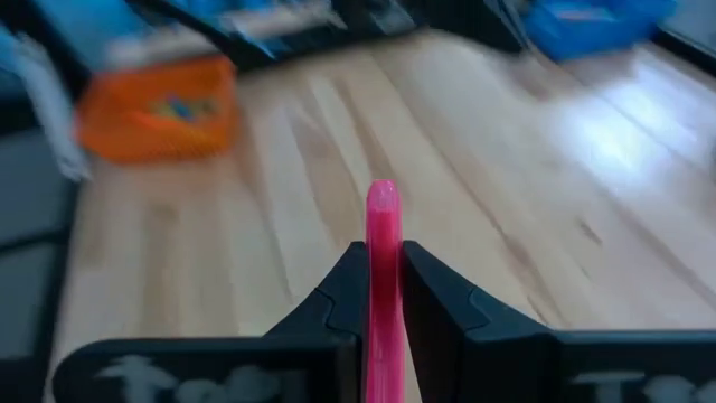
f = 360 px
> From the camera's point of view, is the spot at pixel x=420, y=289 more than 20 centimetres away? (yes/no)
No
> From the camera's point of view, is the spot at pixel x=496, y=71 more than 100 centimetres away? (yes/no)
No
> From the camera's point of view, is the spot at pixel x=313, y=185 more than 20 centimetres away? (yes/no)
Yes
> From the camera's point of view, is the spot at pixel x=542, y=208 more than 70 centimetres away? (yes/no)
No
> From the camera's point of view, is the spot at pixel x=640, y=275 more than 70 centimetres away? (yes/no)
No
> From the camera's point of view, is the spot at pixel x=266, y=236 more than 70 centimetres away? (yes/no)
No
